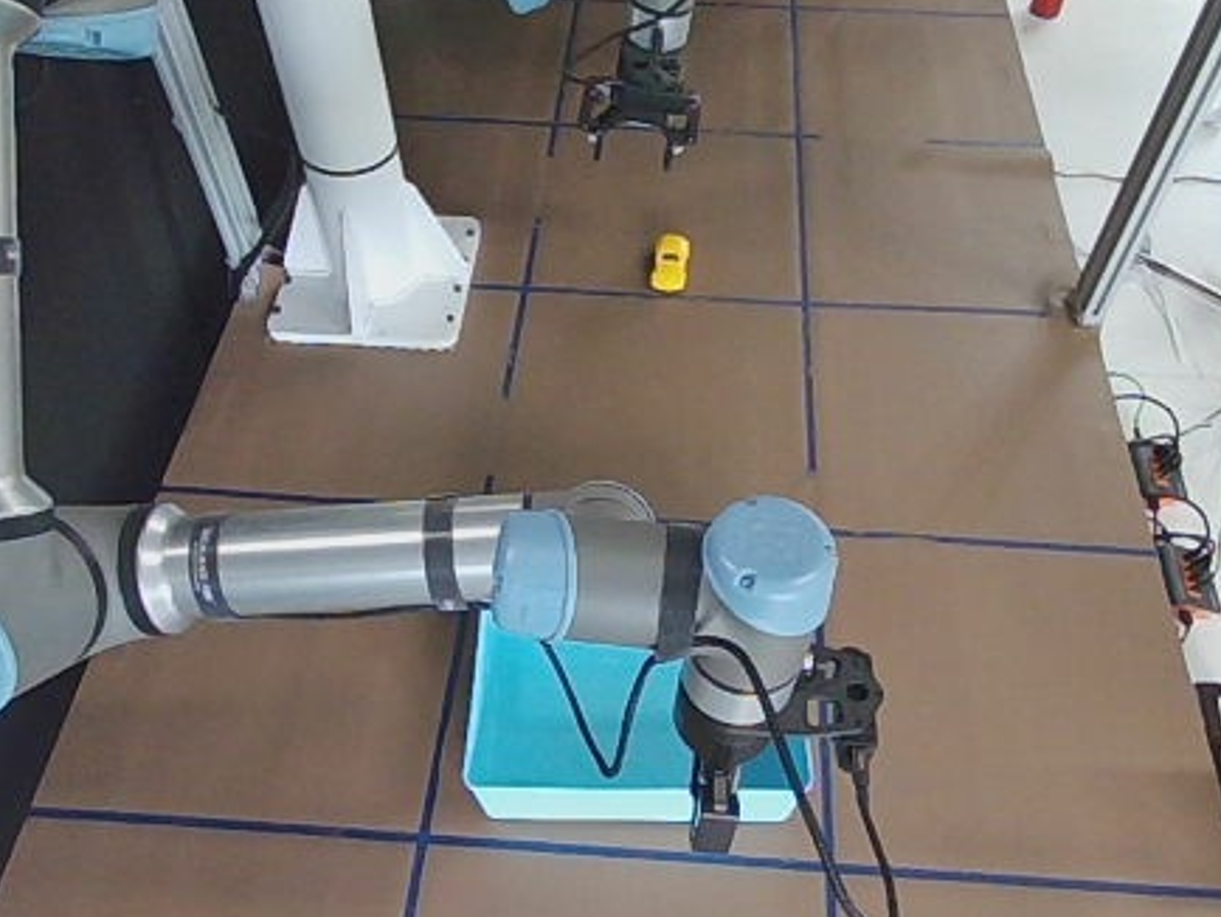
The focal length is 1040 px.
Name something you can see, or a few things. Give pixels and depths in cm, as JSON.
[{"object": "yellow beetle toy car", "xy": [670, 265], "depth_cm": 147.0}, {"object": "turquoise plastic bin", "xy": [558, 732], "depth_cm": 107.3}]
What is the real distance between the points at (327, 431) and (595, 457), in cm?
34.5
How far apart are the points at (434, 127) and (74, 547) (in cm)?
123.5
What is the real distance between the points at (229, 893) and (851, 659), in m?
0.65
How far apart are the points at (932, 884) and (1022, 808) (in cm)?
12.9
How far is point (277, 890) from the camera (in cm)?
99.5
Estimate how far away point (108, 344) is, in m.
1.31
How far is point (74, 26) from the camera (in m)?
0.64
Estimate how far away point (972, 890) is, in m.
1.00
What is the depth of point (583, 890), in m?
0.99
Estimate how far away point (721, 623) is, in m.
0.58
